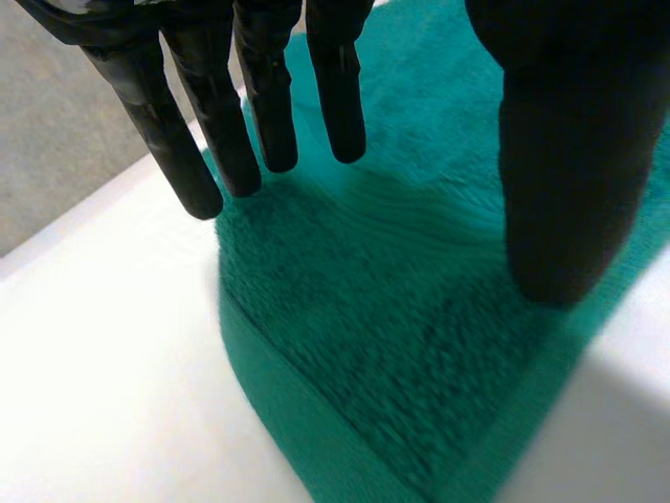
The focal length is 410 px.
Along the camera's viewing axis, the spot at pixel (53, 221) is 548 millimetres out.
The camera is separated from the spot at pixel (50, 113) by 508 millimetres.
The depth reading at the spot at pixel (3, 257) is 539 millimetres.
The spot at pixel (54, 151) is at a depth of 525 millimetres.
